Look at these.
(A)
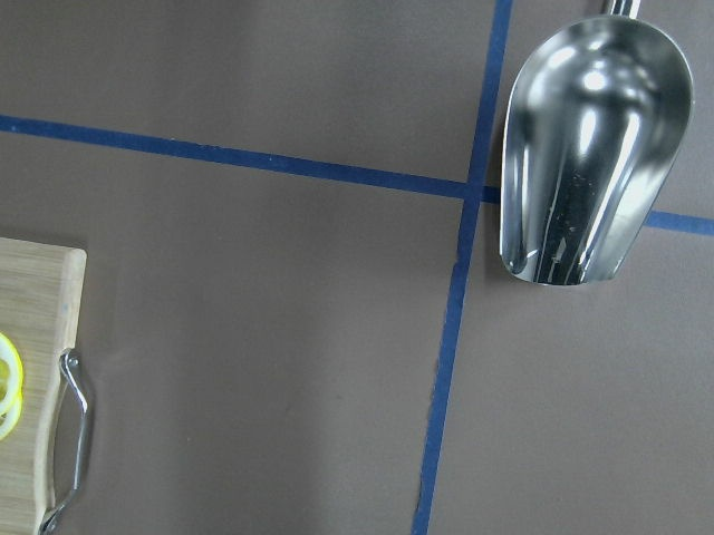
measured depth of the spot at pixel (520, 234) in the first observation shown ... 30.8 centimetres.
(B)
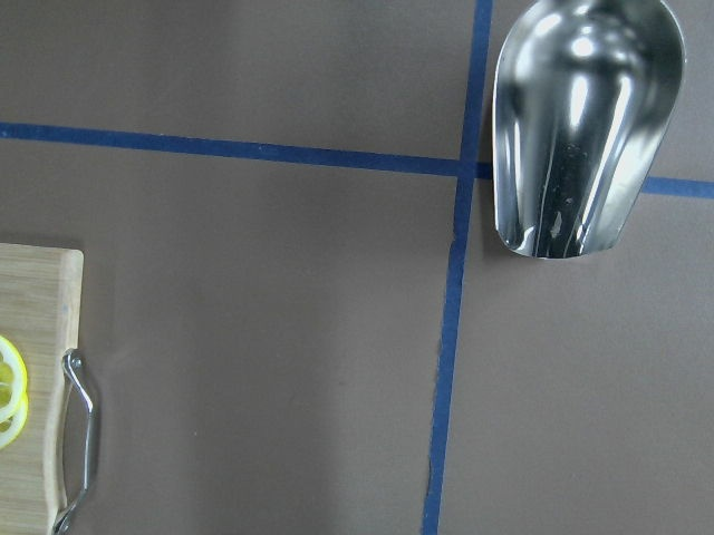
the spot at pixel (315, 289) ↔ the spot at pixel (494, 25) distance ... 19.5 centimetres.
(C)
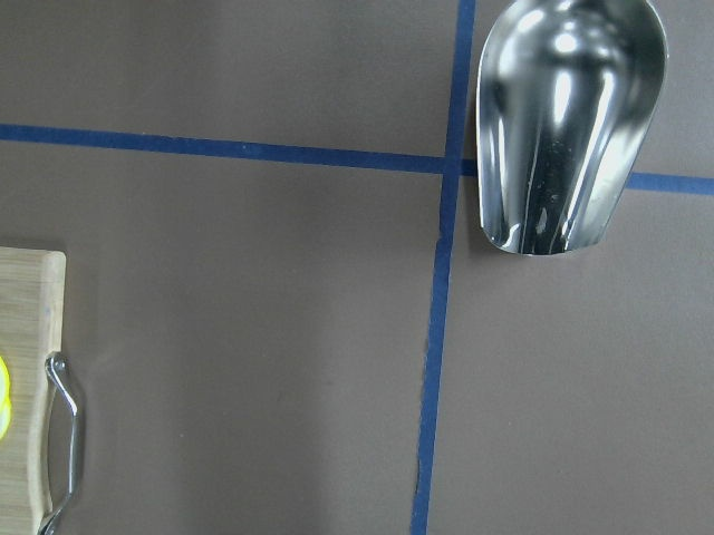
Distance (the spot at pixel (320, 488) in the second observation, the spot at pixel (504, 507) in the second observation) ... 11.7 centimetres.
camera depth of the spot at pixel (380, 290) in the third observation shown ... 32.0 centimetres.
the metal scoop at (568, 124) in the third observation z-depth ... 28.8 centimetres.
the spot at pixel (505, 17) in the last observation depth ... 28.3 centimetres.
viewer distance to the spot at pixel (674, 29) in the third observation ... 31.0 centimetres.
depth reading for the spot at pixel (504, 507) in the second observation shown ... 32.4 centimetres.
